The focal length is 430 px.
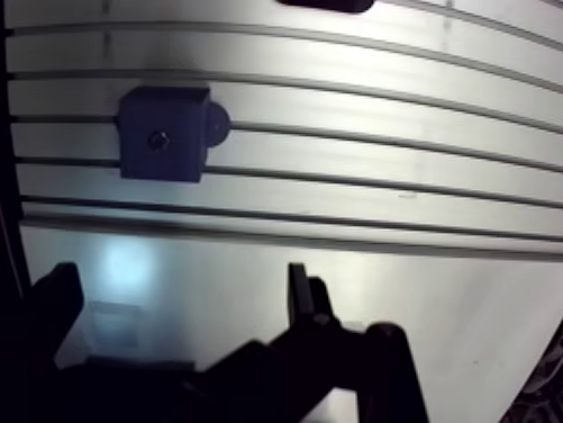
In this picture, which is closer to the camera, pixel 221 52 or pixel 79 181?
pixel 221 52

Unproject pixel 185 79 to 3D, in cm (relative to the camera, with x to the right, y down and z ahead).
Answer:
(-9.5, -13.4, 41.3)

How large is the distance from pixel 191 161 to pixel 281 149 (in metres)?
0.11

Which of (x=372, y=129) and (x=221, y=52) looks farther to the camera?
(x=372, y=129)

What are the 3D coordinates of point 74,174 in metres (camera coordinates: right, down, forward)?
(-0.234, -0.043, 0.448)

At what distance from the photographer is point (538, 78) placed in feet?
1.38

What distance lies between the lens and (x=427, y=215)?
0.49 meters

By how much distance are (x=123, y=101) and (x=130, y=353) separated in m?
0.37

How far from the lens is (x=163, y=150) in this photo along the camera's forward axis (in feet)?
1.21

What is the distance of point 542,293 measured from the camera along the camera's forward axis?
54.5cm

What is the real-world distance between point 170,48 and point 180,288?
281 mm

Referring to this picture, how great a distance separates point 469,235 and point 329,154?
0.21 meters

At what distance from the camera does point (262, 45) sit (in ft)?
1.31

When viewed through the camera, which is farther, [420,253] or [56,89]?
[420,253]

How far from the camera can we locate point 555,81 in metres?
0.42

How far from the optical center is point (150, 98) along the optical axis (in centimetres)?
35.9

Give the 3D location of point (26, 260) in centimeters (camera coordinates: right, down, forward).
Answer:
(-33.1, 6.2, 48.8)

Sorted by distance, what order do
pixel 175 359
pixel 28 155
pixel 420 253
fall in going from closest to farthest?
pixel 28 155 → pixel 420 253 → pixel 175 359

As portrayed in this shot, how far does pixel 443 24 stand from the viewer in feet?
1.29

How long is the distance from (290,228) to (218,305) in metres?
0.14

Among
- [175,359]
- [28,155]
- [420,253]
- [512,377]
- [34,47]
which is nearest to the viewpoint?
[34,47]

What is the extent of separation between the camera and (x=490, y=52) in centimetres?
40.7

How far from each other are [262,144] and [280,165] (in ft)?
0.10
